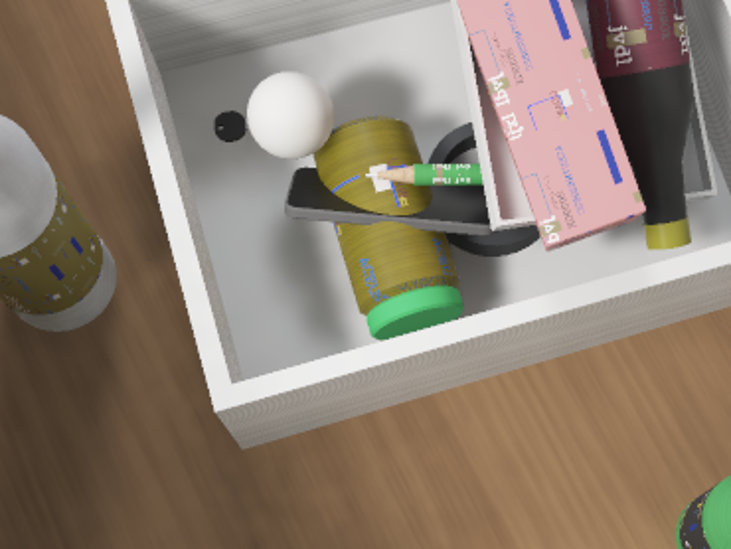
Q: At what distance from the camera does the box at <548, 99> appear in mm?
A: Roughly 726 mm.
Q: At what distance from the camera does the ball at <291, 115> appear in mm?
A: Roughly 811 mm.
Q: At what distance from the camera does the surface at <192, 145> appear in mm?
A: Roughly 921 mm.
